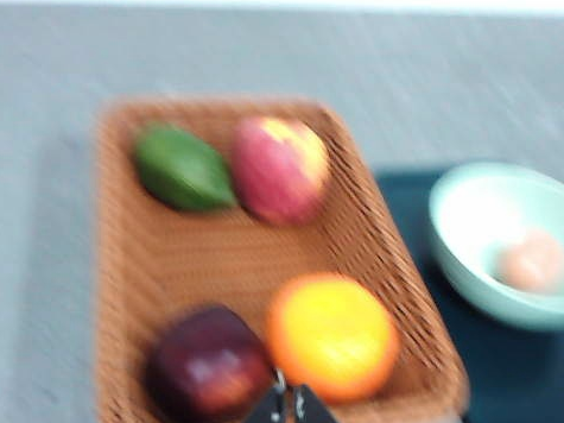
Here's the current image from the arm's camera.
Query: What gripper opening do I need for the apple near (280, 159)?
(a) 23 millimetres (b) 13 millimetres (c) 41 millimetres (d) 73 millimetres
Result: (d) 73 millimetres
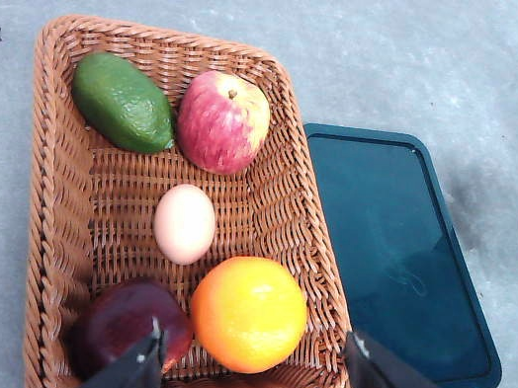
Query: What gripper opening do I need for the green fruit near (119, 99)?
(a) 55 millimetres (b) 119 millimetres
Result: (a) 55 millimetres
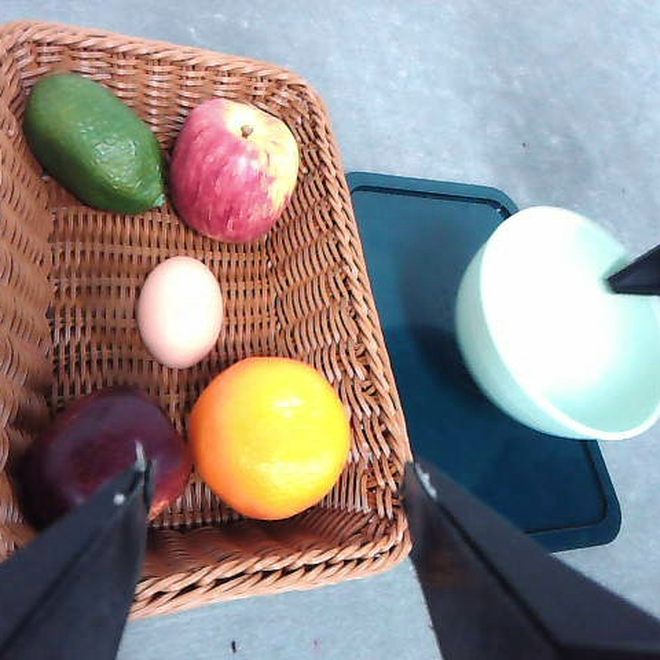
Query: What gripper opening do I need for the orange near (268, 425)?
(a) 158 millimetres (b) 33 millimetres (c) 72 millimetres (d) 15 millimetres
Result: (c) 72 millimetres
